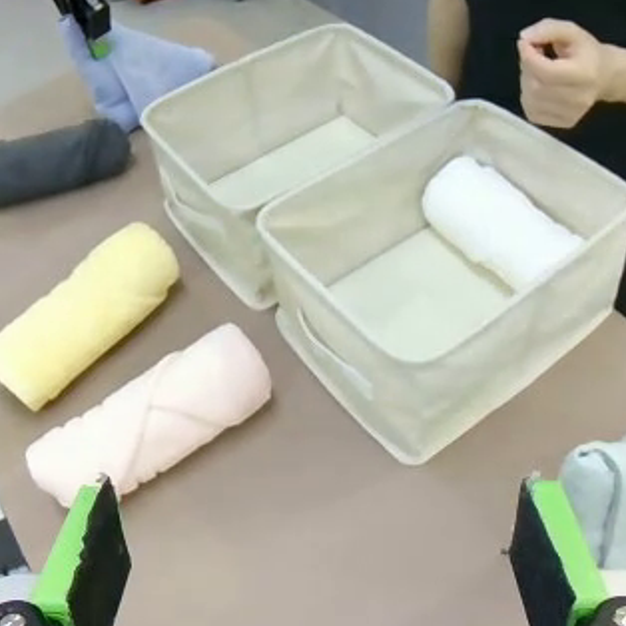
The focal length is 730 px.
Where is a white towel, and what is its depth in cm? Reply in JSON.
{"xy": [473, 206], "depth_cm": 69.6}
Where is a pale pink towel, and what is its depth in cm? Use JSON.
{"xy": [204, 389], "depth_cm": 60.1}
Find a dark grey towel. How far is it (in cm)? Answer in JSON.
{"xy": [60, 160], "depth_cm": 85.5}
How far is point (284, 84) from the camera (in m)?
0.84
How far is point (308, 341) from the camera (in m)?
0.65
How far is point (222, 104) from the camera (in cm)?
80.9
